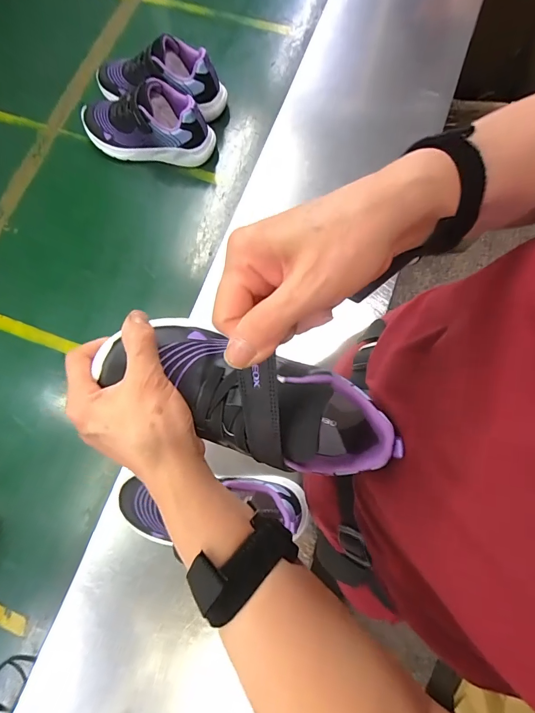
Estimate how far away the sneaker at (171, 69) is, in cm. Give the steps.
Edges: (98, 69), (227, 99)
Actual span across the view ≈ 22.3 cm
Span in pixels = √((227 − 98)² + (99 − 69)²) = 132 px
Focal length ≈ 370 px
Distance from the camera = focal length × actual span ÷ span in pixels = 370 × 22.3 ÷ 132 = 62.5 cm
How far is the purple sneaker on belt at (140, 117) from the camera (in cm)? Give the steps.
Edges: (80, 116), (213, 131)
Actual span across the view ≈ 22.1 cm
Span in pixels = √((213 − 80)² + (131 − 116)²) = 134 px
Distance from the camera = focal length × actual span ÷ span in pixels = 370 × 22.1 ÷ 134 = 61.0 cm
